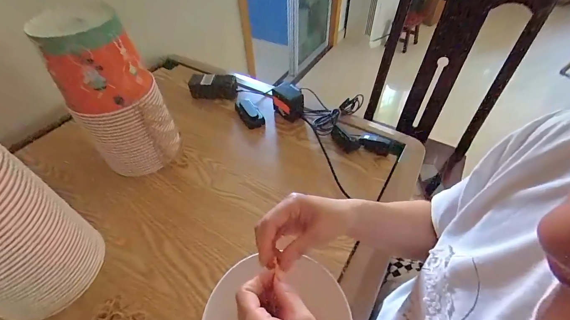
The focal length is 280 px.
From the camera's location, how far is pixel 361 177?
1.988ft

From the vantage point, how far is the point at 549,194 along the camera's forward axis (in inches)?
9.21

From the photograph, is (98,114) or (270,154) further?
(270,154)

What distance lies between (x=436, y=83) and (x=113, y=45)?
103.7 centimetres

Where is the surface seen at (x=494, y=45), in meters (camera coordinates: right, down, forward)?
(0.718, -0.396, 0.949)

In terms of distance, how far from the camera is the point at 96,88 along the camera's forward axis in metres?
0.46

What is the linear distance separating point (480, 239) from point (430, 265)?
2.75 inches

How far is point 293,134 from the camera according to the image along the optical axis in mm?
691

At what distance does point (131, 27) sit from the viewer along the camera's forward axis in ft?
2.92

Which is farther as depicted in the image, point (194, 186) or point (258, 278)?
point (194, 186)

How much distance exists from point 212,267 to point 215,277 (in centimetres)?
1.8

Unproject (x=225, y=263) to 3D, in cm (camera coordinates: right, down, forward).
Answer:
(-10.4, 17.8, 47.6)

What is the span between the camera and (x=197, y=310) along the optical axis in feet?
1.42

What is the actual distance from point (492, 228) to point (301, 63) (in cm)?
178.9

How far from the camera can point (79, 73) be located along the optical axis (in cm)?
43.5

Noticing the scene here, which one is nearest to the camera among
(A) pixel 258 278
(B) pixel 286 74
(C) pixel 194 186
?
(A) pixel 258 278

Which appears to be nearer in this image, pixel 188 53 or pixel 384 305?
pixel 384 305

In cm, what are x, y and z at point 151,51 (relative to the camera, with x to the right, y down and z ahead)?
(-47.1, -38.4, 96.9)

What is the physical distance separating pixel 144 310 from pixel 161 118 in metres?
0.35

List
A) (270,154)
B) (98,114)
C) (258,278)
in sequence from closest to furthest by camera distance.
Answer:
(258,278) → (98,114) → (270,154)

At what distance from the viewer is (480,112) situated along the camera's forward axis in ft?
3.35

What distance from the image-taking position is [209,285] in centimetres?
45.5

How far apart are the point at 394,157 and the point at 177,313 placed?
0.52 m
